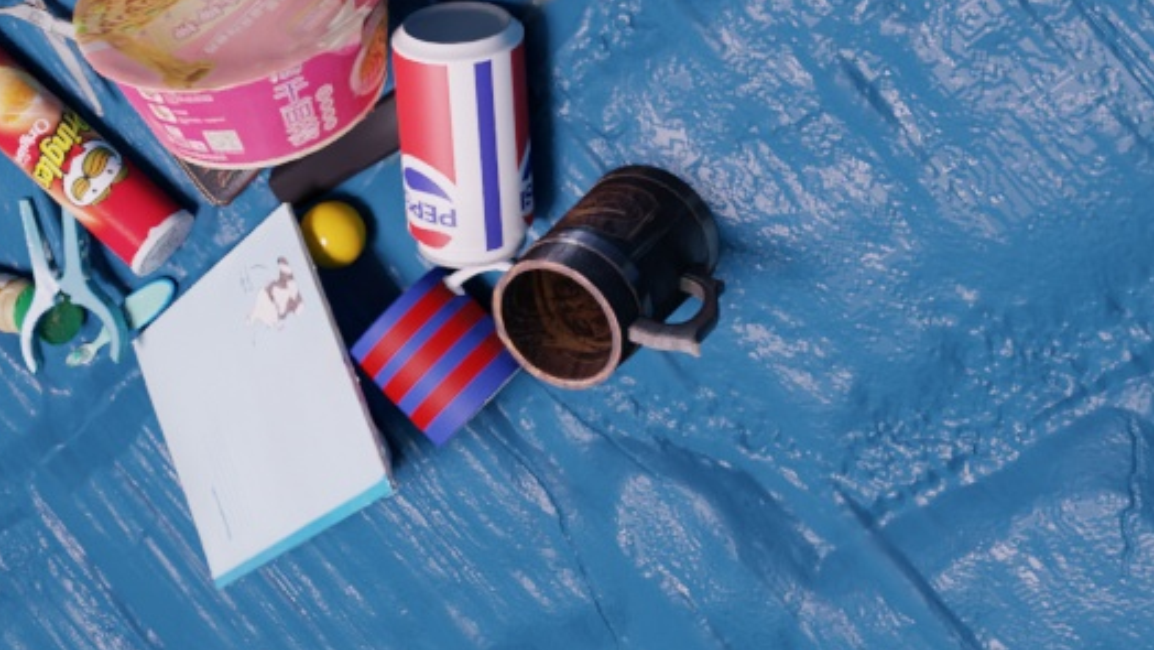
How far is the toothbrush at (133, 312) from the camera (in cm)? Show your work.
Edges: (69, 365), (175, 278)
Actual size parallel to the image plane ≈ 9.3 cm
Size in the image = √((175 − 69)² + (365 − 278)²) = 137 px
Focal length ≈ 2020 px
Distance = focal length × actual size ÷ size in the image = 2020 × 9.3 ÷ 137 = 137.1 cm
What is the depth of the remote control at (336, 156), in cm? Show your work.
Edges: (277, 198), (397, 120)
Actual size parallel to the image plane ≈ 8.5 cm
Size in the image = √((397 − 277)² + (198 − 120)²) = 143 px
Distance = focal length × actual size ÷ size in the image = 2020 × 8.5 ÷ 143 = 120.1 cm
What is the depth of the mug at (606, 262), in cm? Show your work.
Edges: (495, 289), (721, 287)
Actual size parallel to the image plane ≈ 11.7 cm
Size in the image = √((721 − 495)² + (289 − 287)²) = 226 px
Distance = focal length × actual size ÷ size in the image = 2020 × 11.7 ÷ 226 = 104.6 cm
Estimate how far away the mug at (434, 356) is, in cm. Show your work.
Edges: (390, 304), (488, 402)
Actual size parallel to the image plane ≈ 8.0 cm
Size in the image = √((488 − 390)² + (402 − 304)²) = 139 px
Distance = focal length × actual size ÷ size in the image = 2020 × 8.0 ÷ 139 = 116.3 cm
